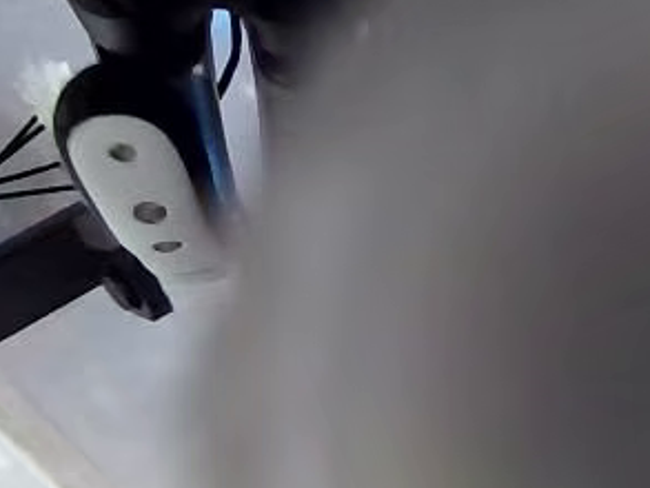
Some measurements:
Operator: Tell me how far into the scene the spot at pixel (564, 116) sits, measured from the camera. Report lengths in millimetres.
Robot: Roughly 105 millimetres from the viewpoint.
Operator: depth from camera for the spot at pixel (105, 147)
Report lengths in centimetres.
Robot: Estimated at 8.2 centimetres.
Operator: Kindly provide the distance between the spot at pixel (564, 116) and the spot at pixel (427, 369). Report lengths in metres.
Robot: Around 0.046 metres, point to point.
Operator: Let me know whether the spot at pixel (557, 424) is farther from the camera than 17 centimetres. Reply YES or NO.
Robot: NO.
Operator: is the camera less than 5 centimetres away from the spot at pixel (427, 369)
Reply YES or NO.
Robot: NO.
